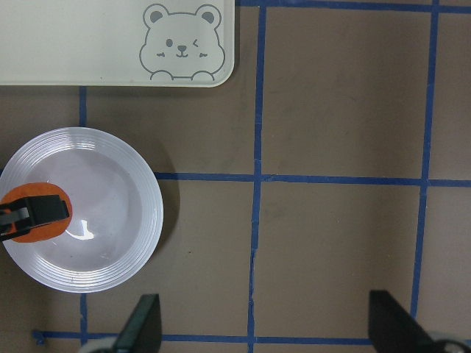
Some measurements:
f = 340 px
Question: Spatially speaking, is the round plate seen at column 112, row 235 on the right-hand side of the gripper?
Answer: No

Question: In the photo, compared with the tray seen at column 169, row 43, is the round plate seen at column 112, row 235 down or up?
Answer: Down

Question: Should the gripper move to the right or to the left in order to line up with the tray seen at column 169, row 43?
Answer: Left

